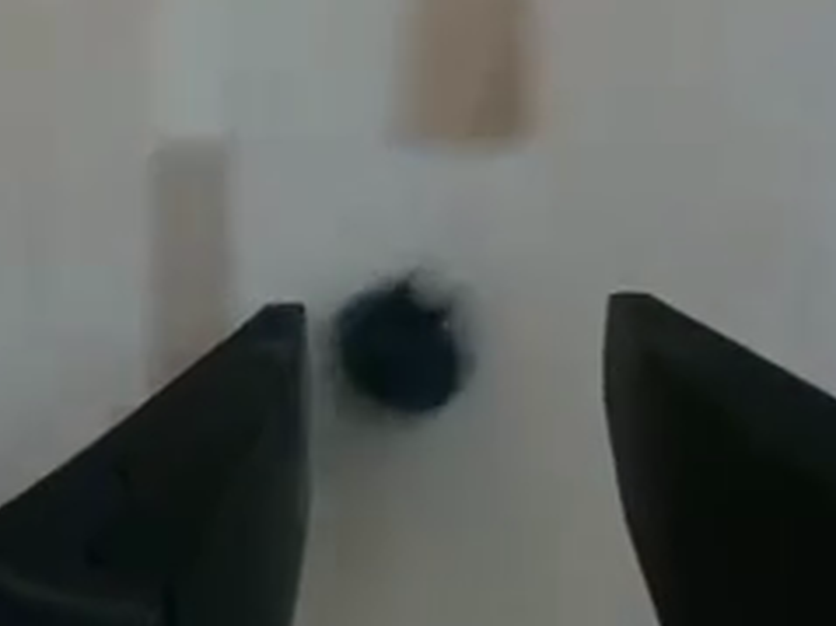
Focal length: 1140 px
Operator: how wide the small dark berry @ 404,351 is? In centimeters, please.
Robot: Approximately 1.5 centimeters.
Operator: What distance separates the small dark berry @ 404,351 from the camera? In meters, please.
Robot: 0.124 meters.
